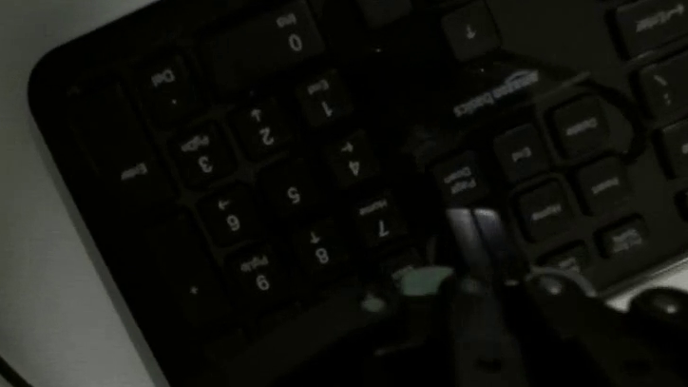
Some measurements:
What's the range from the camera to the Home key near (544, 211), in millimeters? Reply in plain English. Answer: The Home key near (544, 211) is at a depth of 205 millimeters.
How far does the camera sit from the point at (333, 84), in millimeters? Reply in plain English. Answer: From the viewpoint of this photo, the point at (333, 84) is 195 millimeters away.
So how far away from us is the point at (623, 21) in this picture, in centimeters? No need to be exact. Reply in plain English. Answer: The distance between the lens and the point at (623, 21) is 20 centimeters.
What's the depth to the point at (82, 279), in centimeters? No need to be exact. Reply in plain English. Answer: The camera sees the point at (82, 279) at a depth of 22 centimeters.
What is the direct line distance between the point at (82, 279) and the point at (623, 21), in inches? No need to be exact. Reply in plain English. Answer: Measured in 3D, the distance from the point at (82, 279) to the point at (623, 21) is 7 inches.
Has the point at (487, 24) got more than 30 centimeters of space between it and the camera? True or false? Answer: false
